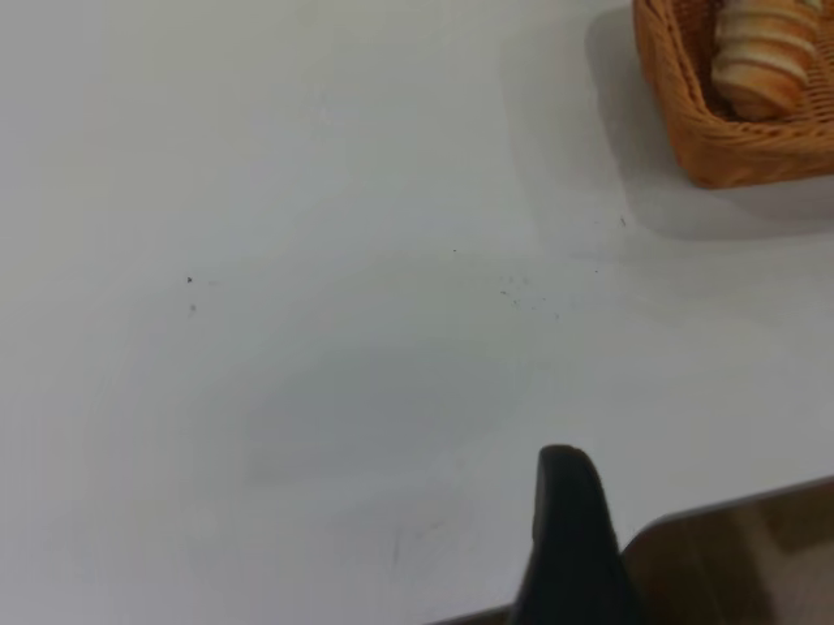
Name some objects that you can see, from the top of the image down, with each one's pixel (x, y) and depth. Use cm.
brown wicker basket: [674, 38], 45.0 cm
bread loaf: [762, 60], 48.3 cm

